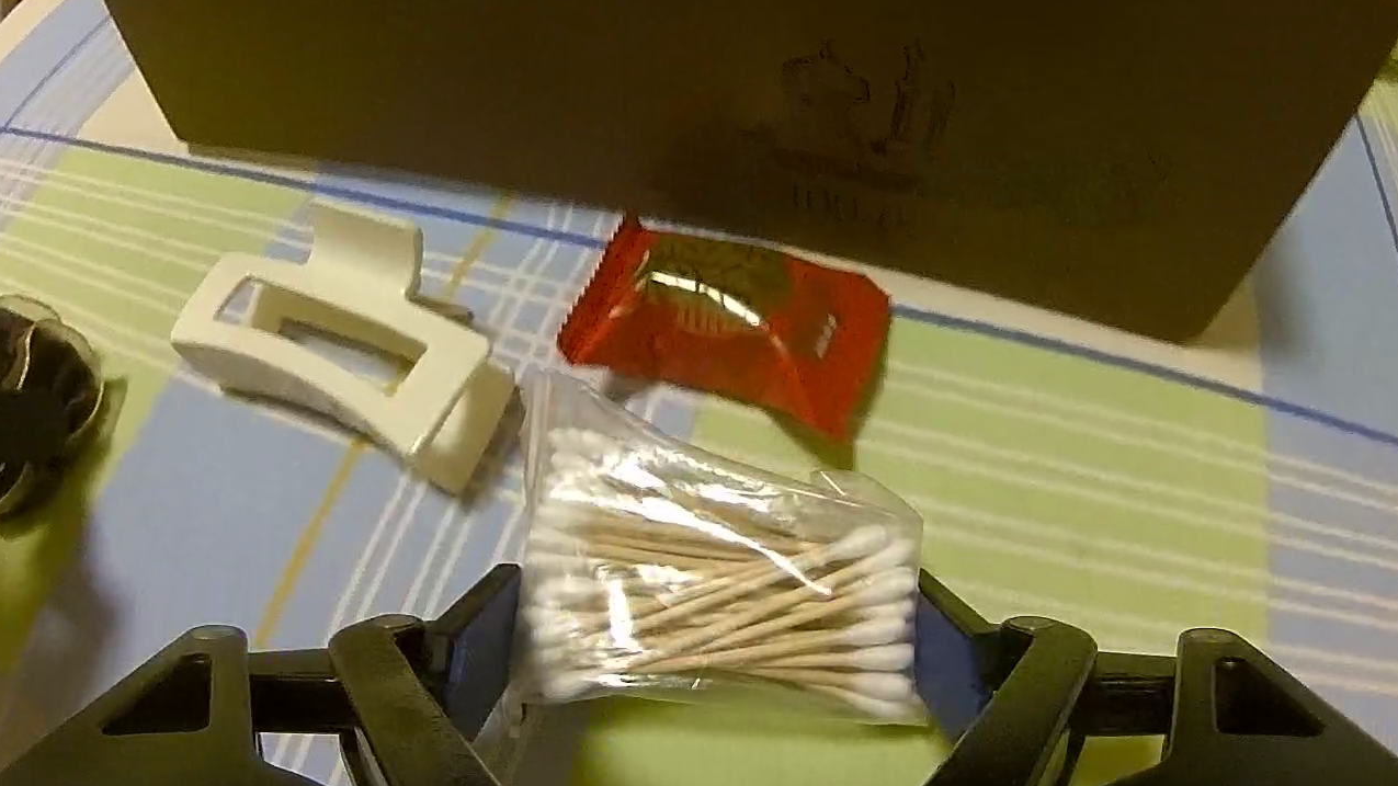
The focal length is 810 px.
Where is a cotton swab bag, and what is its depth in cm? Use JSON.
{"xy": [718, 595], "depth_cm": 11.6}
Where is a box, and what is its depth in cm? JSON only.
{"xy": [713, 45], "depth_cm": 15.5}
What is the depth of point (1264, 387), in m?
0.176
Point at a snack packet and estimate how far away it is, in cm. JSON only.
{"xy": [729, 321], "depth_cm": 16.7}
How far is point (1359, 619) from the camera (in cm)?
14.1
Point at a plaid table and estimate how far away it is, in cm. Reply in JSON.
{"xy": [1150, 486], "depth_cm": 16.4}
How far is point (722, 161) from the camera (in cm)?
18.3
